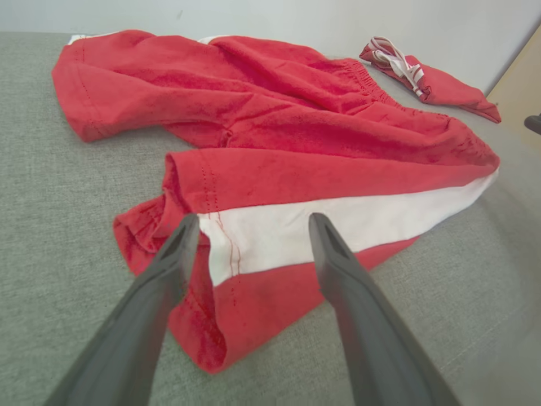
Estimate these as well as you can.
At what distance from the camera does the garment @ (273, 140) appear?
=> 18.6 centimetres
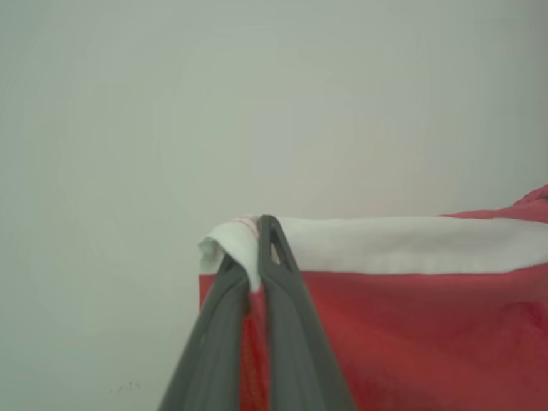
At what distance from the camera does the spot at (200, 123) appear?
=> 23.5 centimetres
